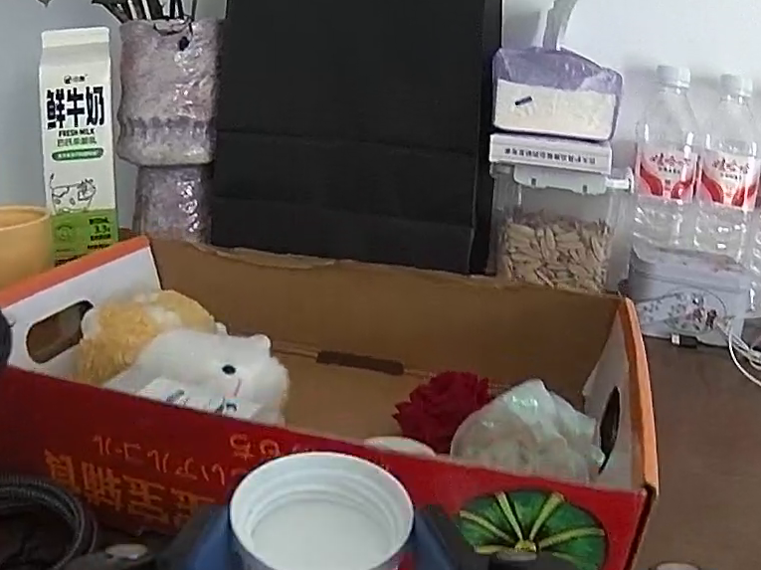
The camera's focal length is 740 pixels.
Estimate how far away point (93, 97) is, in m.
0.675
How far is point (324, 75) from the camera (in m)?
0.636
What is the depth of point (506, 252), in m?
0.615
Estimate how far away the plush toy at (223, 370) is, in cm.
38.7
